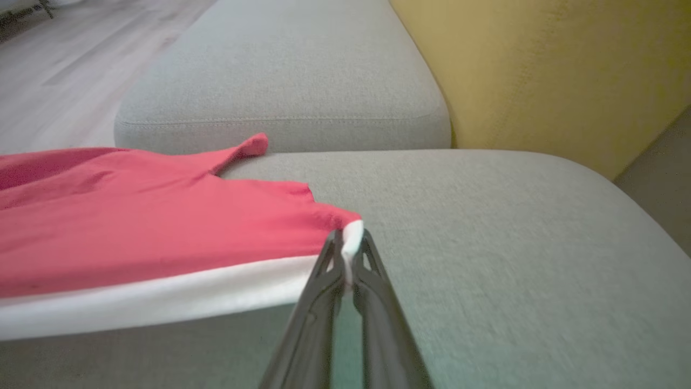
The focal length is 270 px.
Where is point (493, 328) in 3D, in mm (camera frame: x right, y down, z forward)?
(92, 70, 163)

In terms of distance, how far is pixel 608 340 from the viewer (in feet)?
0.531

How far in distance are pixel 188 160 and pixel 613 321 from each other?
1.222ft

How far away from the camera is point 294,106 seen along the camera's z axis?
1.290 feet

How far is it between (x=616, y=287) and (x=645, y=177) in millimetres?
411

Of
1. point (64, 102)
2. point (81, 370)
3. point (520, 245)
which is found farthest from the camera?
point (64, 102)

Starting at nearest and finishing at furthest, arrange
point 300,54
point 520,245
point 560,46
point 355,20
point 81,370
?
point 81,370, point 520,245, point 560,46, point 300,54, point 355,20

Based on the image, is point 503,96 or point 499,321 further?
point 503,96

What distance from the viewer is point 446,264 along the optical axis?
192 mm

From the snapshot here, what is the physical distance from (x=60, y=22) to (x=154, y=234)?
287.0 centimetres

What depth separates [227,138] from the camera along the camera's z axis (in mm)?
393

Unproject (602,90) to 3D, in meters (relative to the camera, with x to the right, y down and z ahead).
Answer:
(0.328, -0.160, 0.324)

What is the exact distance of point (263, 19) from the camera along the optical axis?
0.562 m

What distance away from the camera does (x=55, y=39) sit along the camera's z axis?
5.062 feet

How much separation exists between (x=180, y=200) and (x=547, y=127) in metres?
0.461

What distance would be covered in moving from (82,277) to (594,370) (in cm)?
31.9

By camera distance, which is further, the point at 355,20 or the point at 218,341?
the point at 355,20

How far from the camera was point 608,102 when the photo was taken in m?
0.337

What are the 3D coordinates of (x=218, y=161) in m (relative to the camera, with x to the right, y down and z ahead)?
(-0.126, -0.054, 0.261)

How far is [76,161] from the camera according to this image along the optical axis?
0.860 feet

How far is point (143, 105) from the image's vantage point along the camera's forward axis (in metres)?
0.392

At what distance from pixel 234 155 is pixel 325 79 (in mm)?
222

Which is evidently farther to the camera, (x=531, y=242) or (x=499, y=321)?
(x=531, y=242)
